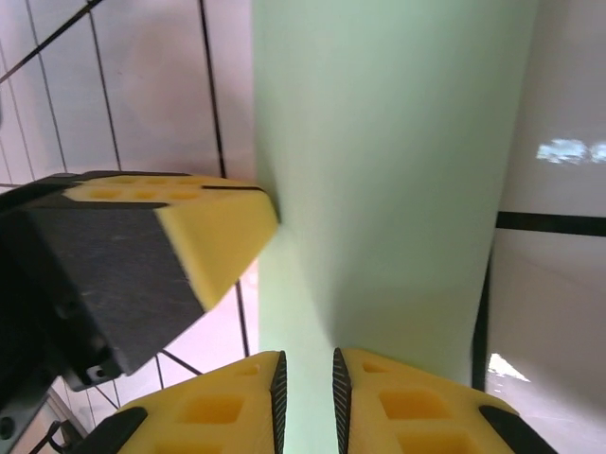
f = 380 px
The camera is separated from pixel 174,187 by 5.0 inches.
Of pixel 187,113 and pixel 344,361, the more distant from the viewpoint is pixel 187,113.
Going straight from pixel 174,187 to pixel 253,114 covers 1.5 inches.
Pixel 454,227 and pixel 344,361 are 1.7 inches apart.
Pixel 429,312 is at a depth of 4.0 inches.
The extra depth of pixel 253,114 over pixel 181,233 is 1.1 inches.
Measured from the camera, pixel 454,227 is 3.6 inches away.
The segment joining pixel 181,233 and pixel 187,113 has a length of 3.0 inches.
